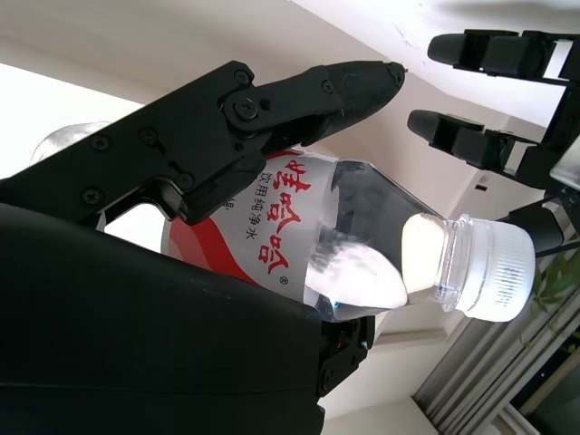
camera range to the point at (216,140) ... 8 cm.
